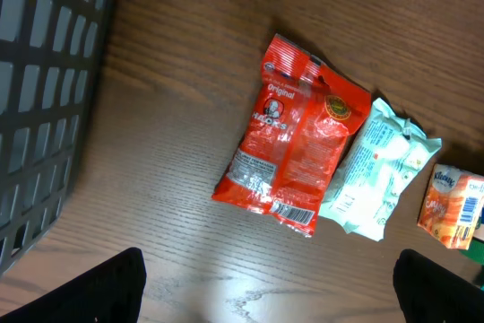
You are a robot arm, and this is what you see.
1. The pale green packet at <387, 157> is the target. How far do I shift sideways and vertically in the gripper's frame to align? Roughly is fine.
0.12 m to the right / 0.05 m down.
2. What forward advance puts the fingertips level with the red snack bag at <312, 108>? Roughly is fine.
0.18 m.
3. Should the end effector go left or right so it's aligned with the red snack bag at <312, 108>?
Right.
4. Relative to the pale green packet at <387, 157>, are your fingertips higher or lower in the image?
Lower.
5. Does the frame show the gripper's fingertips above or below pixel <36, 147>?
Below.
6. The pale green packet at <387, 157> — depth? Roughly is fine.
0.28 m.
